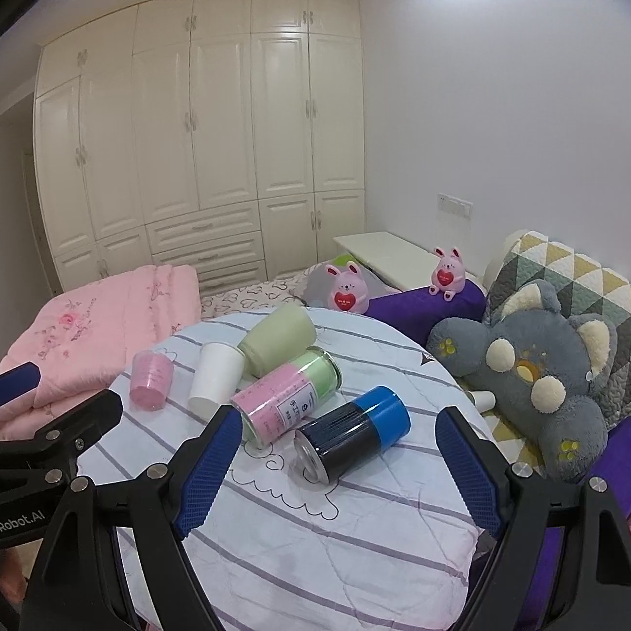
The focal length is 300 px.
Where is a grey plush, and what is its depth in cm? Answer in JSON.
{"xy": [543, 338], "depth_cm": 64.4}
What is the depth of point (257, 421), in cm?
29.6
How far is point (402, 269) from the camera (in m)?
1.39
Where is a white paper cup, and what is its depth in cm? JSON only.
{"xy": [222, 362], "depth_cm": 37.1}
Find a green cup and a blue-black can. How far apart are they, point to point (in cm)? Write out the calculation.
Green cup: at (284, 334), depth ≈ 42.4 cm
Blue-black can: at (362, 428), depth ≈ 28.1 cm
Offset in the image plane ≈ 13.5 cm
Depth offset = 42.4 − 28.1 = 14.3 cm
Total distance = √(offset in the image plane² + depth offset²) = √(13.5² + 14.3²) = 19.7 cm
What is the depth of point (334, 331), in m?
0.52
